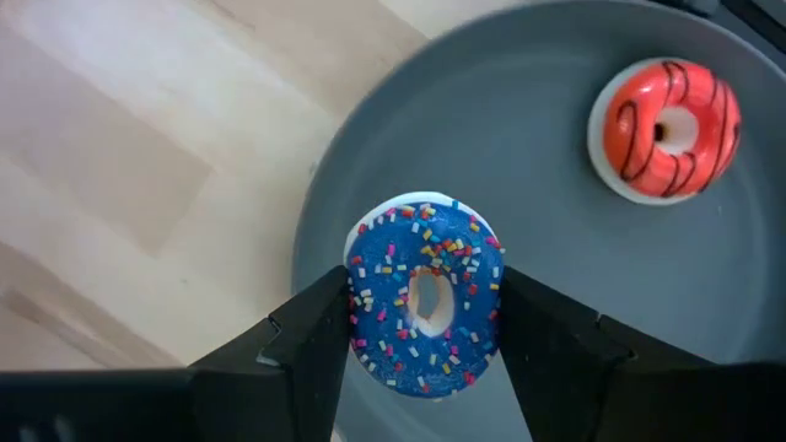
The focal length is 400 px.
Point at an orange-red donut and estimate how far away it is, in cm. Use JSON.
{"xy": [665, 129], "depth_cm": 13.6}
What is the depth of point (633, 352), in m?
0.061
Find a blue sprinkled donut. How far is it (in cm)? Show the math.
Position in the image: (423, 265)
Opposite edges: (423, 193), (423, 397)
Apparent size = 397 - 193 = 204 px
Physical size: about 4.9 cm
Depth = focal length * physical size / apparent size = 400 * 4.9 / 204 = 9.6 cm
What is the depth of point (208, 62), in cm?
15.0
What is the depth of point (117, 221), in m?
0.157
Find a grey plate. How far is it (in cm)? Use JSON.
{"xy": [554, 246], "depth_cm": 15.6}
